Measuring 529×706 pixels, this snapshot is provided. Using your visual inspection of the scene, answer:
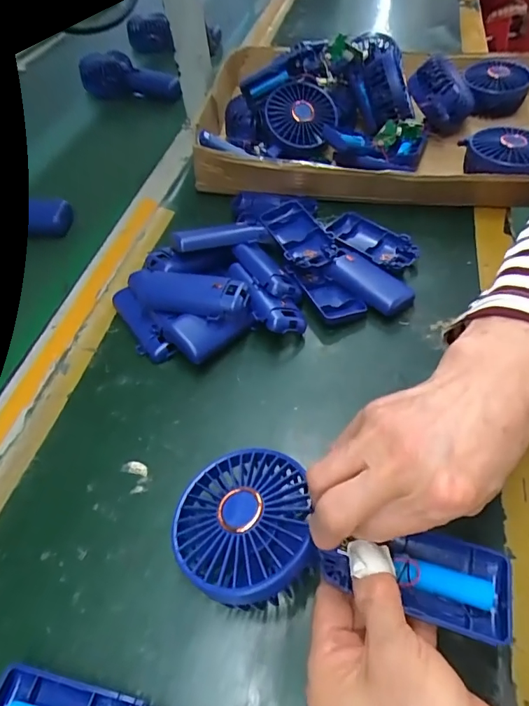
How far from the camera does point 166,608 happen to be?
0.878 feet

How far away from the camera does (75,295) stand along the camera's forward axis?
435 mm

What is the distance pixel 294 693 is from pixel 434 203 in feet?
1.565

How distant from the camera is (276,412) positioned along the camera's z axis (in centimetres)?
34.1

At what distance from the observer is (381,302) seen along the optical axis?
0.398m

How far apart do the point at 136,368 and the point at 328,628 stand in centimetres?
25.3

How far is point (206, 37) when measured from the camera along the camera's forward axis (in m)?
0.604

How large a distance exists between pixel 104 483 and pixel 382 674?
220mm

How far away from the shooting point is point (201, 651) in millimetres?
253

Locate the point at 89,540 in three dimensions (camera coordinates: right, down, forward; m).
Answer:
(-0.118, 0.126, 0.295)

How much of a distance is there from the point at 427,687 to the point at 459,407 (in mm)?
115

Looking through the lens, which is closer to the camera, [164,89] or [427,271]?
[427,271]

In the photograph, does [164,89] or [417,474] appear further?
[164,89]

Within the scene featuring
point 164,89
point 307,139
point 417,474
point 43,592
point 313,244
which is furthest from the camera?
point 164,89

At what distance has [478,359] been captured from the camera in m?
0.231

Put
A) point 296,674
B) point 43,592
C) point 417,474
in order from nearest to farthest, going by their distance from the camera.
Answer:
point 417,474 < point 296,674 < point 43,592

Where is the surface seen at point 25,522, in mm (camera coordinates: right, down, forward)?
(-166, 117, 304)

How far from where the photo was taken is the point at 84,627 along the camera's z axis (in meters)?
0.266

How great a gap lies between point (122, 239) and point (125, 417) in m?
0.238

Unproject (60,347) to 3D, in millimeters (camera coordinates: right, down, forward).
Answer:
(-183, -5, 393)

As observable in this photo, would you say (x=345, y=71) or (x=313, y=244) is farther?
(x=345, y=71)

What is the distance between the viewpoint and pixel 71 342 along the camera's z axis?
1.294ft

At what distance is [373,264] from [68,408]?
1.000ft
